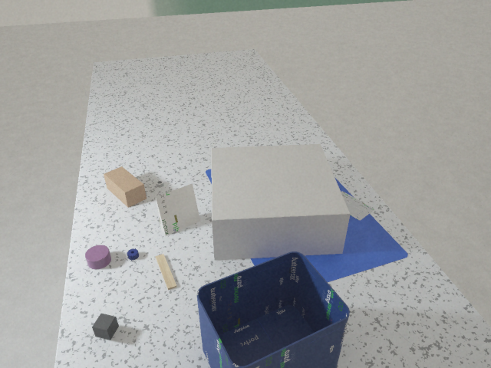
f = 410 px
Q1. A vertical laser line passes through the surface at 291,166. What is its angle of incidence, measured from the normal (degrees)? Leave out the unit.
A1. 0

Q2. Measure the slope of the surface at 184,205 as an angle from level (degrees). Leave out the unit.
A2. 75

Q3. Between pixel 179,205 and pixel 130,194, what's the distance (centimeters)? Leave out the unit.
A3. 12.8

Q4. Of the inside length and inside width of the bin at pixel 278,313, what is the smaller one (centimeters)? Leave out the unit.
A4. 12.4

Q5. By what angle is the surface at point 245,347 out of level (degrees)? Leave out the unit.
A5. 0

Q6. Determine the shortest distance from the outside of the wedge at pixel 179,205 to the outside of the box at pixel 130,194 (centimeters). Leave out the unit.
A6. 10.5

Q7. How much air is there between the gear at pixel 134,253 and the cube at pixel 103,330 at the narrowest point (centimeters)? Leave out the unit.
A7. 13.2

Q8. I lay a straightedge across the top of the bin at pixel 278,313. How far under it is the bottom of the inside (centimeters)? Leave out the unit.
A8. 12.1

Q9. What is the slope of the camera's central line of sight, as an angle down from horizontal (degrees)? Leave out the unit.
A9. 36

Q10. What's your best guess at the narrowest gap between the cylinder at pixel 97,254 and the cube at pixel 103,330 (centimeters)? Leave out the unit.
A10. 11.7

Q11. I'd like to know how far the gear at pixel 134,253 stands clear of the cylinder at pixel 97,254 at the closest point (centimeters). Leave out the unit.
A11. 2.9

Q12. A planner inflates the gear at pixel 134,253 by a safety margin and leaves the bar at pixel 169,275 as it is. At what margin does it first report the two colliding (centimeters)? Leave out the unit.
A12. 3.1

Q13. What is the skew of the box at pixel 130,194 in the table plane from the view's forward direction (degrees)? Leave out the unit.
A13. 43

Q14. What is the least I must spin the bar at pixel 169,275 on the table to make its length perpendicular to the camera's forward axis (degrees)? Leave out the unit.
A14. 65

